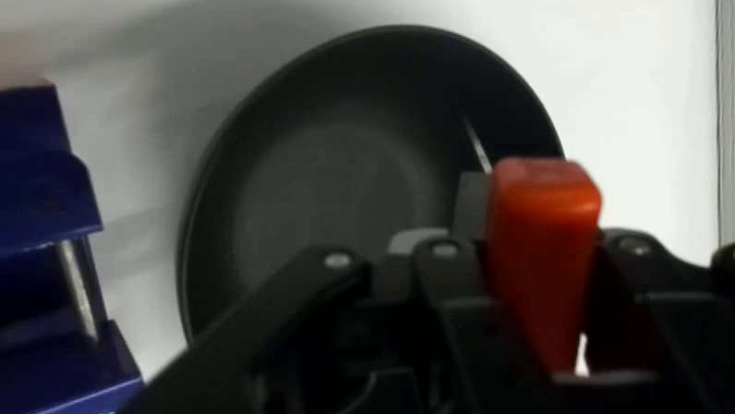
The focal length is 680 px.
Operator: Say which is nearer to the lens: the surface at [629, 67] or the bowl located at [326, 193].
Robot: bowl located at [326, 193]
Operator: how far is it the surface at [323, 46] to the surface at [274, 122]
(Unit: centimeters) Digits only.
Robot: 6.4
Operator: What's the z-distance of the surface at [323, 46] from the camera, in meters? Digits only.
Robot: 0.233
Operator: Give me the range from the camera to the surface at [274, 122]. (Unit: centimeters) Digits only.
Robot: 29.0
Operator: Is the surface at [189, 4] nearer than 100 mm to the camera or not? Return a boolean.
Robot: False
